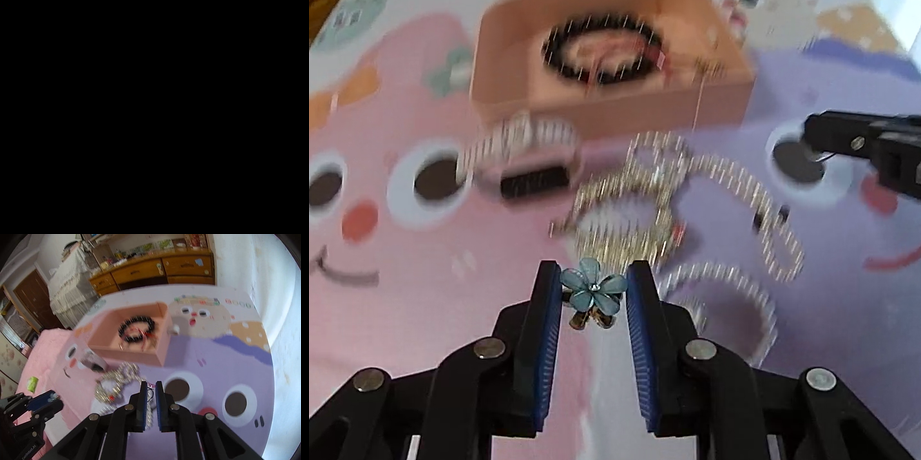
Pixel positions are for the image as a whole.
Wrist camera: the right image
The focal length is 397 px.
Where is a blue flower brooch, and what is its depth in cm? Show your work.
Pixel: (591, 290)
Edges: (591, 258), (594, 321)
Apparent size = sqrt((594 - 591)^2 + (321 - 258)^2) = 63 px
Physical size: about 2.1 cm
Depth = focal length * physical size / apparent size = 397 * 2.1 / 63 = 13.2 cm
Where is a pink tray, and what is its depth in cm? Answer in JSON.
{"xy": [609, 114], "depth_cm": 24.0}
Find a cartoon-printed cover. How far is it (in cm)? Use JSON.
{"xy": [345, 318], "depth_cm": 21.6}
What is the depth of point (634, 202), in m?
0.24
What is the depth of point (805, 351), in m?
0.18
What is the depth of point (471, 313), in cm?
21.3
